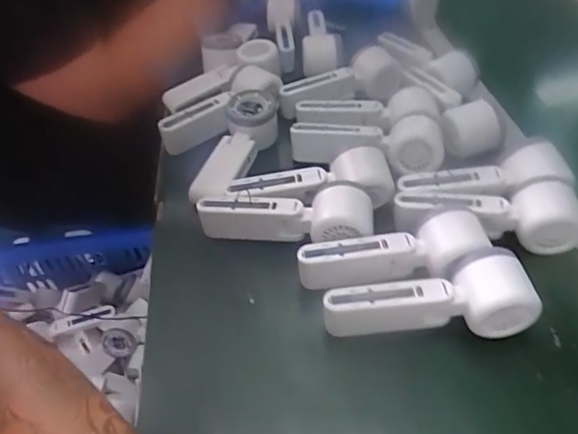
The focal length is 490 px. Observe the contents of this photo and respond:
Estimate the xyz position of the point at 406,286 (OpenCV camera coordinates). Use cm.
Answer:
(9.3, 5.5, 39.0)

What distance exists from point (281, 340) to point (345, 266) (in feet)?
0.281

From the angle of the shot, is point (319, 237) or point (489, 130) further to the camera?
point (489, 130)

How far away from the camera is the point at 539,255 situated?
1.481 feet

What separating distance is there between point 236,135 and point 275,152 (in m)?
0.073

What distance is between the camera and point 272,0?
0.648 m

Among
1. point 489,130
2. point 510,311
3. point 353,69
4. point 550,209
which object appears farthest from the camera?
point 353,69

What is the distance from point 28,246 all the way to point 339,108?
634 millimetres

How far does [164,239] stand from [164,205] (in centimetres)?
3.7

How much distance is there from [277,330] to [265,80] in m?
0.286

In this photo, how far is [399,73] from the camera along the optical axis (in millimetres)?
624

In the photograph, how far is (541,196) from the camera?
43.7 centimetres

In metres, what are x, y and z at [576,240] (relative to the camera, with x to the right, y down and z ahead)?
(0.258, 0.021, 0.442)

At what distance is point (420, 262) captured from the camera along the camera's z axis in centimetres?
42.7

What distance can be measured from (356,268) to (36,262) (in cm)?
69.8

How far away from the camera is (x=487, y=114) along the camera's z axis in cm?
51.8

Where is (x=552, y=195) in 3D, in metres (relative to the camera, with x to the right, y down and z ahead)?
(0.230, -0.019, 0.431)

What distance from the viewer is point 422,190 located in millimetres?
473

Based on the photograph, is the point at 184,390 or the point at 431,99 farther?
the point at 431,99

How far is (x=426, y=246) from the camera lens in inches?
17.29

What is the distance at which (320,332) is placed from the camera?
16.74 inches

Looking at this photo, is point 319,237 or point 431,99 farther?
point 431,99

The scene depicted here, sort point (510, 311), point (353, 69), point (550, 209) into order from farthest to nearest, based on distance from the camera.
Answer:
point (353, 69), point (550, 209), point (510, 311)
